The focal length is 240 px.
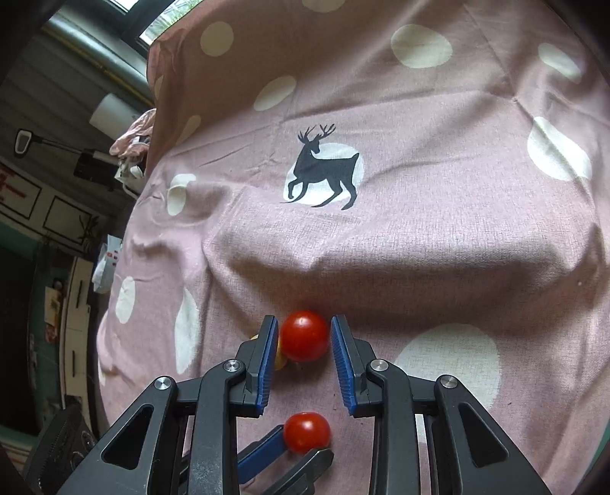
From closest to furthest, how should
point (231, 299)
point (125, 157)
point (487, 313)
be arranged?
1. point (487, 313)
2. point (231, 299)
3. point (125, 157)

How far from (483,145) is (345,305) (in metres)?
0.155

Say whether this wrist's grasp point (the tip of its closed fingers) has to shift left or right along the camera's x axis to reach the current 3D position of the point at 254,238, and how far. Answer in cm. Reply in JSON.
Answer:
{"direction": "left", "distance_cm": 3.2}

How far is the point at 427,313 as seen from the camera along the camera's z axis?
110 mm

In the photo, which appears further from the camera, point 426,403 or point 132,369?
point 132,369

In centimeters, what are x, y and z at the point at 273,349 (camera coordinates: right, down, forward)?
(-1.4, 4.0, 10.1)

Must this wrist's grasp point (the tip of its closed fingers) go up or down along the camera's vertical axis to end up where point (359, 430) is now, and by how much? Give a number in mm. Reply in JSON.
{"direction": "down", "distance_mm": 64}

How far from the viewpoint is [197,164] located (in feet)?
0.914

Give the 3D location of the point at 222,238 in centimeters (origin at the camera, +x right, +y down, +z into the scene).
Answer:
(-5.7, -1.6, 15.8)

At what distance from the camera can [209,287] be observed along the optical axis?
159mm

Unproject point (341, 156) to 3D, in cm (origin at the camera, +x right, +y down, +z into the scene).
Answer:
(3.0, -8.5, 17.6)

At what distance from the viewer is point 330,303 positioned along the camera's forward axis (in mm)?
130

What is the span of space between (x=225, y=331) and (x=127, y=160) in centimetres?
55.8

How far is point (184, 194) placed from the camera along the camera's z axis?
0.822 ft

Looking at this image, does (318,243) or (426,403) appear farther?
(318,243)

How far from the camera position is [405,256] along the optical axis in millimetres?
103

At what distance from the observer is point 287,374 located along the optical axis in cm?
14.3

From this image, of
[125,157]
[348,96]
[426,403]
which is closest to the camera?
[426,403]

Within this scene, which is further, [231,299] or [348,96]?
[348,96]

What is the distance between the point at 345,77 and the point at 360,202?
163 millimetres

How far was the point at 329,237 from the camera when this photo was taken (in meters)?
0.126

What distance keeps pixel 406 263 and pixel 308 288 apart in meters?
0.055

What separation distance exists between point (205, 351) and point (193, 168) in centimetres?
24.6

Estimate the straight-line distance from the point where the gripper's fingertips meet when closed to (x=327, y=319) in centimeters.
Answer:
1.5

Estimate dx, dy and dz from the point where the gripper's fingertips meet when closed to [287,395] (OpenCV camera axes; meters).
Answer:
(-0.012, 0.052, 0.009)

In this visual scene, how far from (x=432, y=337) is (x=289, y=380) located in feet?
0.305

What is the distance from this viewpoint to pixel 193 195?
23.5 cm
